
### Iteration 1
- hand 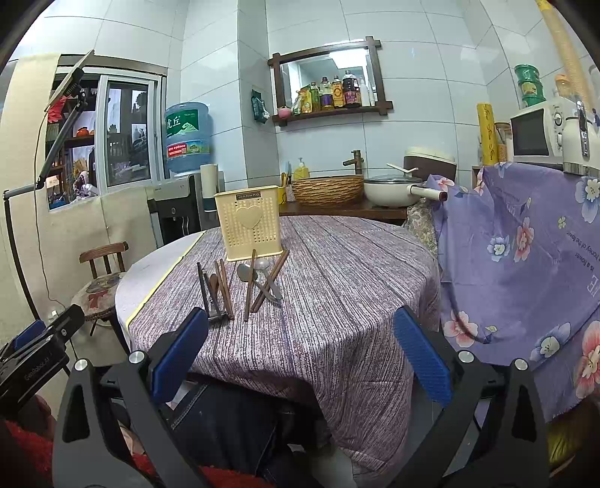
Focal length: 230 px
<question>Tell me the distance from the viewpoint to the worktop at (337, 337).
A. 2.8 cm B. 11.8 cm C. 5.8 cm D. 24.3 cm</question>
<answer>D</answer>
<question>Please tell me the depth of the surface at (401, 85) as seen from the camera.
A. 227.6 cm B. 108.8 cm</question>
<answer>B</answer>

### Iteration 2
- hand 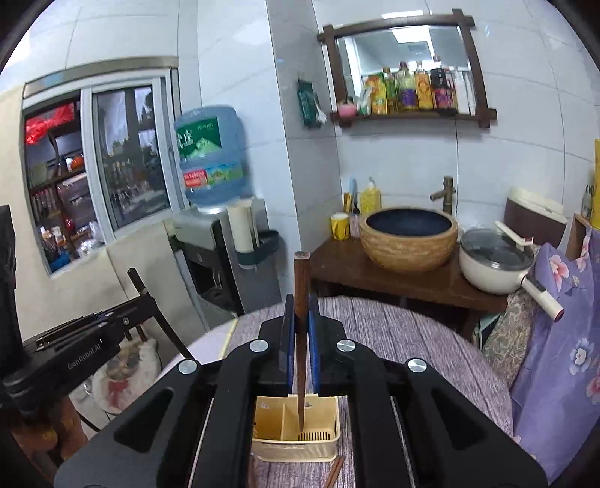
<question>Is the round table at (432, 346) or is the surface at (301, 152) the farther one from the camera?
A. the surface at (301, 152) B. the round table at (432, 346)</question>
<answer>A</answer>

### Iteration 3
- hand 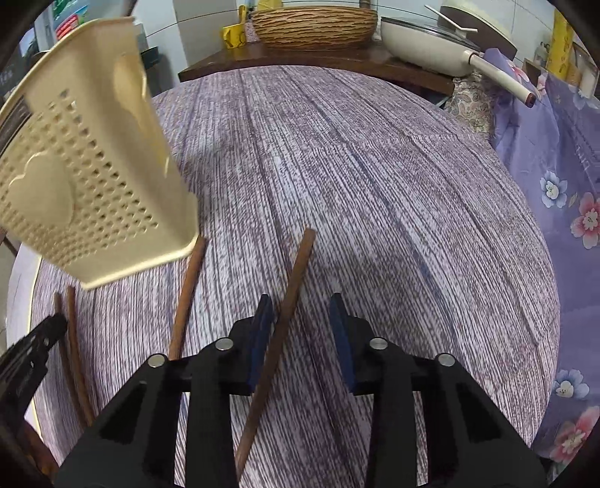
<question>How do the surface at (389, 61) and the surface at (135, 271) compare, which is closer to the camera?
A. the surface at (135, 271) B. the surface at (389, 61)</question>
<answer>A</answer>

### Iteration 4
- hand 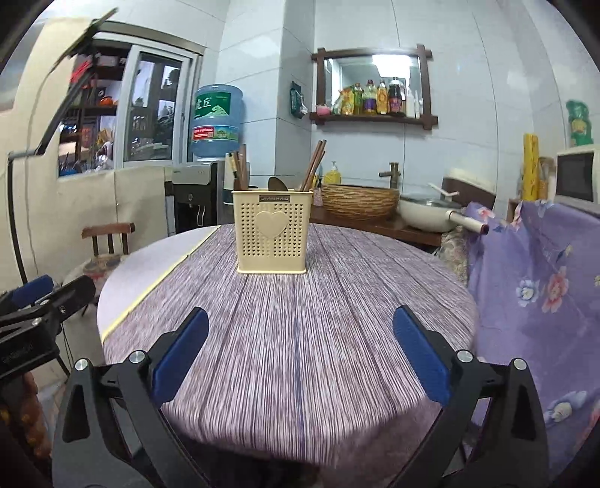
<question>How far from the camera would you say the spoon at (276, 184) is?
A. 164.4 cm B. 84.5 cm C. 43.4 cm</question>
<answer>C</answer>
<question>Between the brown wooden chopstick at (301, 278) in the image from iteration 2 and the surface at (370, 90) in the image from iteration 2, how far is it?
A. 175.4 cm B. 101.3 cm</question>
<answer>B</answer>
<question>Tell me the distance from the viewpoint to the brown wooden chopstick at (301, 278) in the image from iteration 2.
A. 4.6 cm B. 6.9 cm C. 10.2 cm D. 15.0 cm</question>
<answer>C</answer>
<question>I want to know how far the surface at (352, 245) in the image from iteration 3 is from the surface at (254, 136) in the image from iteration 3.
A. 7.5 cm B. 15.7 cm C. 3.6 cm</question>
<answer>B</answer>
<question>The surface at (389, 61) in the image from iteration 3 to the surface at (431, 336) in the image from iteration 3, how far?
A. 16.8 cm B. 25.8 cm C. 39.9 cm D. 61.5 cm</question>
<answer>D</answer>
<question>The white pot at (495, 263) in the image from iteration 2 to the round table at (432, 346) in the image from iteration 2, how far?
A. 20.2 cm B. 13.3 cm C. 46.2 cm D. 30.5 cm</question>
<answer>D</answer>
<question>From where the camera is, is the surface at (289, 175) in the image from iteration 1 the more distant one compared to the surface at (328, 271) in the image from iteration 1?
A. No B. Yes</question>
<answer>B</answer>
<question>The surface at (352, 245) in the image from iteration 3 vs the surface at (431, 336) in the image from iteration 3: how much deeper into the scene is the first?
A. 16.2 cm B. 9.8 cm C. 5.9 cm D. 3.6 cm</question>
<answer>D</answer>
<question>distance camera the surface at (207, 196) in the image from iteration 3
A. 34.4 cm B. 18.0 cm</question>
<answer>B</answer>
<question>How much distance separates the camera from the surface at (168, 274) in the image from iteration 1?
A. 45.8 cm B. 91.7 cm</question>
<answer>A</answer>
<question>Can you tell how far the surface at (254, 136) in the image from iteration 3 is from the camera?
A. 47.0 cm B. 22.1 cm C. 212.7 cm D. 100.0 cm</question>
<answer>B</answer>
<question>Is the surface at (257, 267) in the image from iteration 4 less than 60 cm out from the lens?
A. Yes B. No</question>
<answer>A</answer>
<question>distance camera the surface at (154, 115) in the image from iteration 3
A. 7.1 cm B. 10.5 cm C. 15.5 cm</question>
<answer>B</answer>
